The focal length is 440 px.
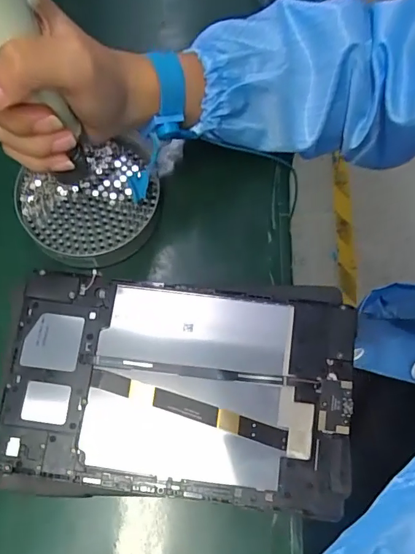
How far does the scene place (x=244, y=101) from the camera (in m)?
0.358

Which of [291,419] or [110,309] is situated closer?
[291,419]

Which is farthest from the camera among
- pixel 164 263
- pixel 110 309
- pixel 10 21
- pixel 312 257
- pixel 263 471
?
pixel 312 257

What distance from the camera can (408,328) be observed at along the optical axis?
432 mm

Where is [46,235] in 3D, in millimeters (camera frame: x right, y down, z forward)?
(-129, -27, 364)

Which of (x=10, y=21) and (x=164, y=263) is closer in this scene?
(x=10, y=21)

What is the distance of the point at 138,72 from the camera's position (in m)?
0.312

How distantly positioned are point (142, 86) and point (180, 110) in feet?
0.119

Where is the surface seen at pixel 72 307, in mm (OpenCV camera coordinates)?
(-99, 26, 321)

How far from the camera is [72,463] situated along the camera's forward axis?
0.271 meters

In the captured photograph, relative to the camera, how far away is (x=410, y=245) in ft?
3.540

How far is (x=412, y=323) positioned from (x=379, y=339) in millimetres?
41

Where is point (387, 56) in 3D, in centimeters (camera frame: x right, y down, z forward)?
(12.9, -14.8, 38.1)

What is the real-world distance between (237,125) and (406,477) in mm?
290

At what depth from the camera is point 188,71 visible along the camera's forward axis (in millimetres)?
340

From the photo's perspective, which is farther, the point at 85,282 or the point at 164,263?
the point at 164,263

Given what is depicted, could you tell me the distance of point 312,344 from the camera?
315 millimetres

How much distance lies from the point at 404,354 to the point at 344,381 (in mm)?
130

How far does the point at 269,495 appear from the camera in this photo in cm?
26.6

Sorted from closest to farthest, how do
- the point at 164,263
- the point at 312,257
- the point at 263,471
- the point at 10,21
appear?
1. the point at 10,21
2. the point at 263,471
3. the point at 164,263
4. the point at 312,257

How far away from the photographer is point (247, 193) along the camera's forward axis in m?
0.406

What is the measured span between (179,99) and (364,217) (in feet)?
2.884
